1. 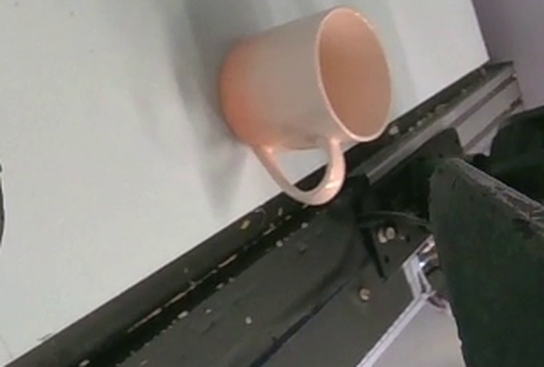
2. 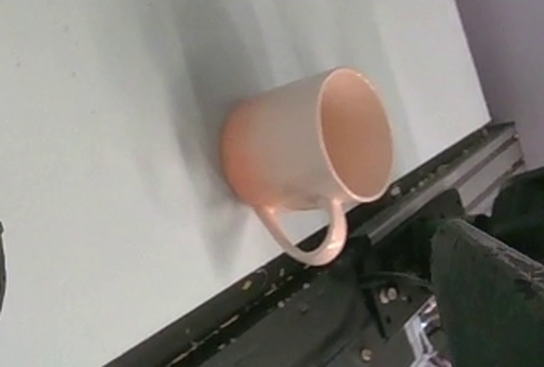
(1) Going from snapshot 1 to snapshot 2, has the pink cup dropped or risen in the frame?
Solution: dropped
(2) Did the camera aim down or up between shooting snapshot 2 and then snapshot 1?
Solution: down
